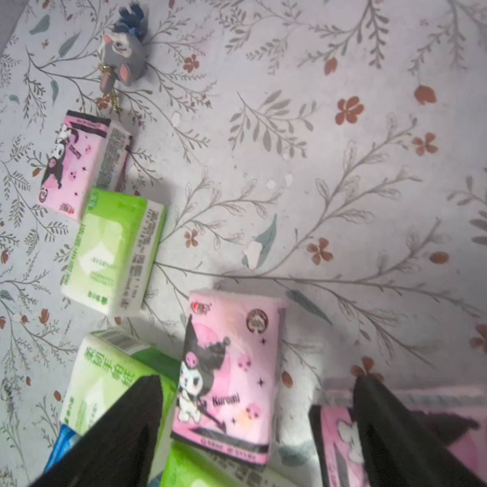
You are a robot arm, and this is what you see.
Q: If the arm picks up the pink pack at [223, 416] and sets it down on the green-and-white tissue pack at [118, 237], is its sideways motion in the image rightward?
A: no
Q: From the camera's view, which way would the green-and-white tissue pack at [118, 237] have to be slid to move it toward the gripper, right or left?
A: right
